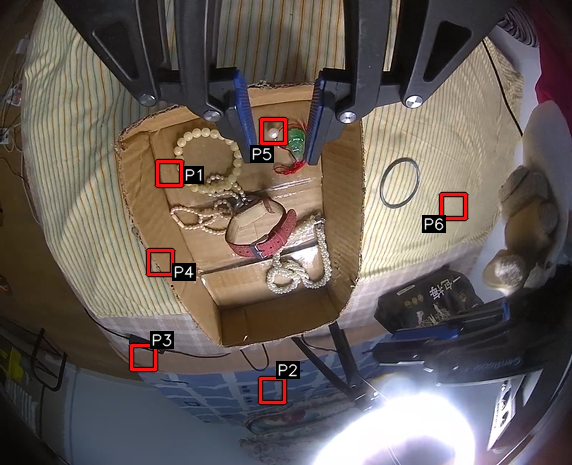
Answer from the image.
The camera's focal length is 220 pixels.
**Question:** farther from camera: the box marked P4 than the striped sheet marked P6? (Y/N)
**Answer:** N

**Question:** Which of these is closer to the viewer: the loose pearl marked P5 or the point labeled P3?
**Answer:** the loose pearl marked P5

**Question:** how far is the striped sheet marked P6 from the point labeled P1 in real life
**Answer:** 43.9 cm

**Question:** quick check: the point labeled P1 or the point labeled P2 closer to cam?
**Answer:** the point labeled P1

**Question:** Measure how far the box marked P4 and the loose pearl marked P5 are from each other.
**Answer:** 14.7 cm

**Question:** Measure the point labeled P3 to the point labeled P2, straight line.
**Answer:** 48.1 cm

